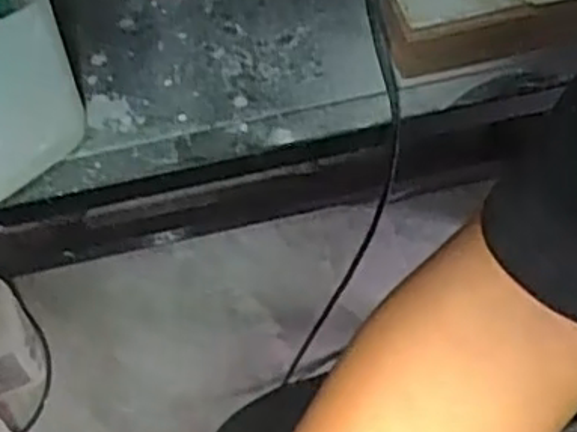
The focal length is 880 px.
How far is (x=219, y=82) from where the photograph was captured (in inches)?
34.12

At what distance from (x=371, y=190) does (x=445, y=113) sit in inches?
22.74

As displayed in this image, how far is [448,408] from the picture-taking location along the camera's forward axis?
1.259 ft

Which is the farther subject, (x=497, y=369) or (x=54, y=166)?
(x=54, y=166)

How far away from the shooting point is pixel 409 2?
0.82 meters

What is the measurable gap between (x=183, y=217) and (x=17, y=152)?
61.1 cm

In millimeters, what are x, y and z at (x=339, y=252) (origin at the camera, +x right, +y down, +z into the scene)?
(89, 64, 1556)

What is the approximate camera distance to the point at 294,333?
1505mm

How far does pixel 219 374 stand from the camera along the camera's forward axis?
1446mm

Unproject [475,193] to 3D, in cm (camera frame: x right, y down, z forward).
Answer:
(31.6, -3.8, 152.0)

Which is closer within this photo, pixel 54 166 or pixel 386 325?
pixel 386 325

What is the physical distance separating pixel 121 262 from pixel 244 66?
2.228 feet

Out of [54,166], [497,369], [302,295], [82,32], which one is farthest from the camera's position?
[302,295]

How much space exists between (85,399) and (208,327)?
0.25 m

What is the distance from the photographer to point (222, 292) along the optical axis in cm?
153.9

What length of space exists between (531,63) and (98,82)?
417mm

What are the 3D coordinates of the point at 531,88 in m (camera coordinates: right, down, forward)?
(0.232, -0.122, 0.862)

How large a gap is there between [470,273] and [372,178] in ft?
3.34

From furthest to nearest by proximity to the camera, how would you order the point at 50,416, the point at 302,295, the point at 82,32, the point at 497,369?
1. the point at 302,295
2. the point at 50,416
3. the point at 82,32
4. the point at 497,369

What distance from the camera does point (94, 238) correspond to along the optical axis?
4.356ft

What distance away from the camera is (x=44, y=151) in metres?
0.77

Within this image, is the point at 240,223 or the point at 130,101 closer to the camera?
the point at 130,101

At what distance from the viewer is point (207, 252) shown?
1504 mm
